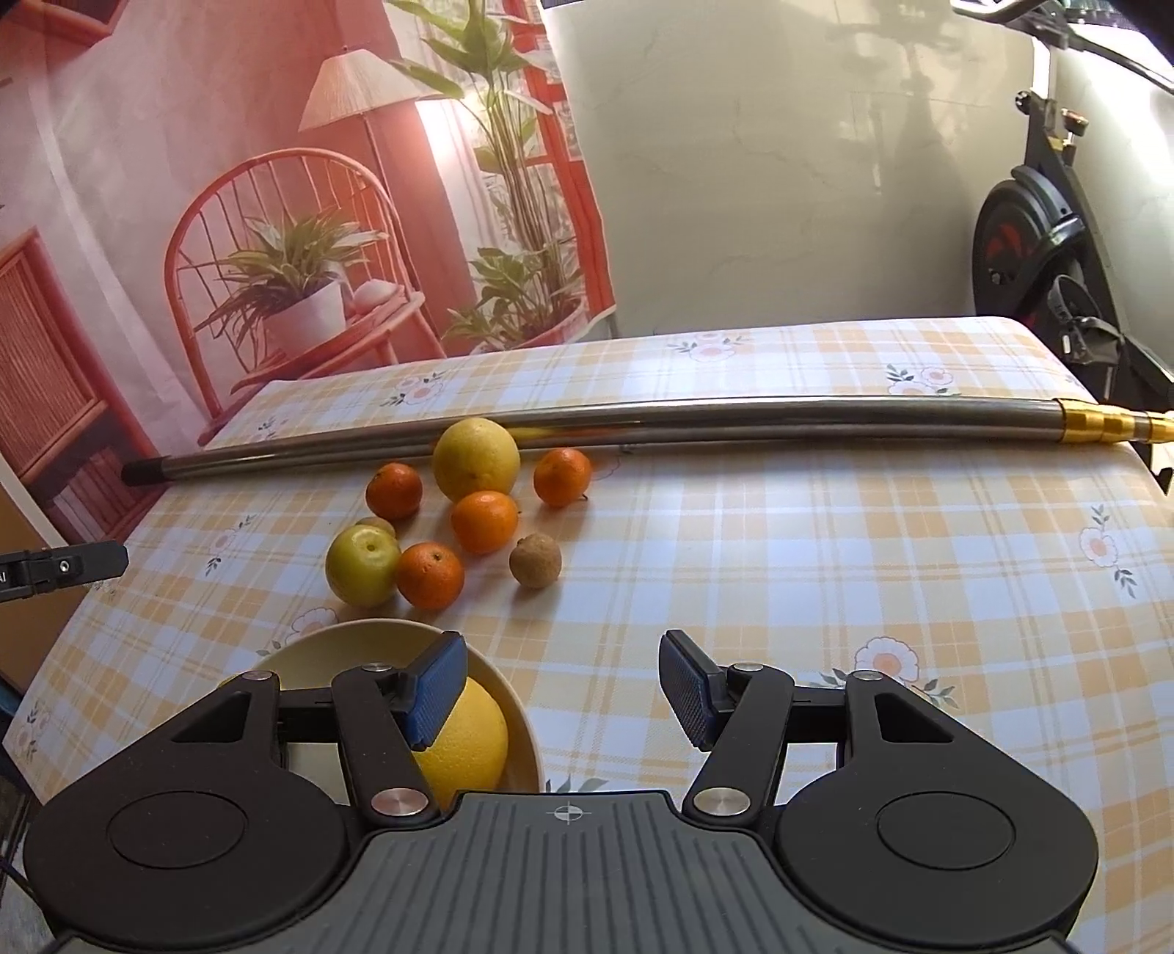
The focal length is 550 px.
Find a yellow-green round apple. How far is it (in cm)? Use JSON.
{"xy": [365, 555], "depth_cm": 28.9}
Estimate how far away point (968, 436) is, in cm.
27.6
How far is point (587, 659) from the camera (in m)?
0.25
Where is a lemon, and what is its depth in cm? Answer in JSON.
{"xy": [475, 455], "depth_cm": 32.0}
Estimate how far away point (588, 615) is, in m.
0.27
